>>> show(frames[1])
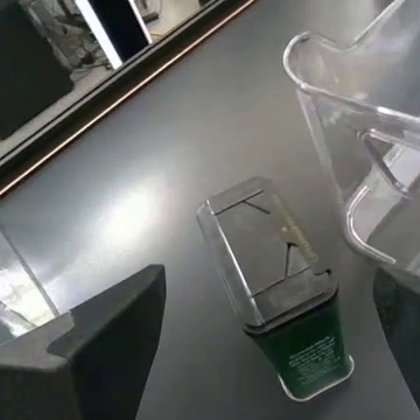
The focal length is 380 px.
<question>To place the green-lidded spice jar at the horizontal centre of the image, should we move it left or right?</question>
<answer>left</answer>
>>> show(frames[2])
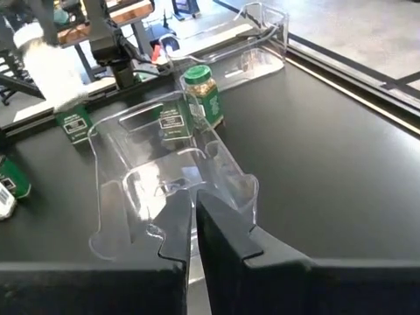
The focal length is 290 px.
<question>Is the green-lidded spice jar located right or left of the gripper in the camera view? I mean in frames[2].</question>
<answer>left</answer>
